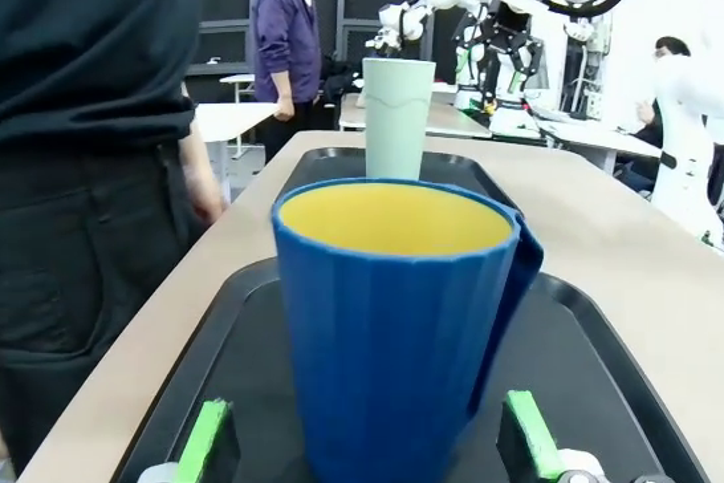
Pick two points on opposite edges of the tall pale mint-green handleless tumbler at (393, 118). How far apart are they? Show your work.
True size ≈ 7.2 cm
Edges: (367, 117), (426, 120)
Size in pixels = √((426 − 367)² + (120 − 117)²) = 59 px
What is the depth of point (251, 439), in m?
0.21
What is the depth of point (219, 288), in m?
0.32
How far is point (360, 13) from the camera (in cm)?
411.2
